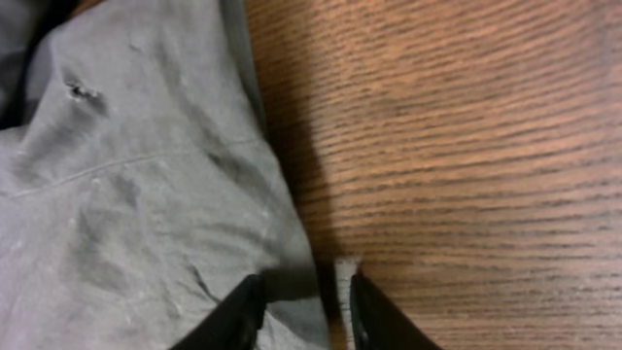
Need depth of the pale blue-grey garment @ 148,214 from the camera. (Unit: centimeters)
Answer:
10 centimetres.
To aim at the pale blue-grey garment @ 148,214, where should the TCP go, across and up or down? (Unit: centimeters)
Answer:
Left by 5 centimetres, up by 2 centimetres.
